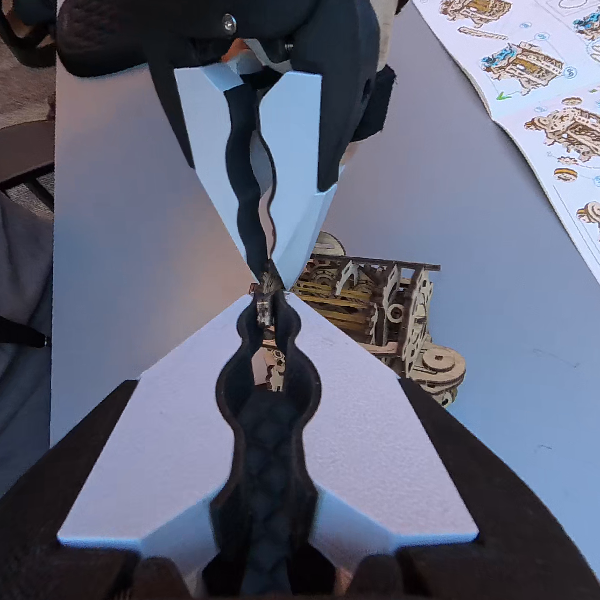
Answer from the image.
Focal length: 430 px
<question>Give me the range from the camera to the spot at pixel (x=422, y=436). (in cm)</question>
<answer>8.1</answer>
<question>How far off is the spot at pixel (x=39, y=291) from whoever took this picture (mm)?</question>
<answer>325</answer>
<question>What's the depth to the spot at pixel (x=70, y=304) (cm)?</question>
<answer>30.9</answer>
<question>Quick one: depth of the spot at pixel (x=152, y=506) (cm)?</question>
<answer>6.5</answer>
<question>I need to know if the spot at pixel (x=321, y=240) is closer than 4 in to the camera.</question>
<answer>No</answer>
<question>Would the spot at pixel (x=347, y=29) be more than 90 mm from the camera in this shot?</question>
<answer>Yes</answer>
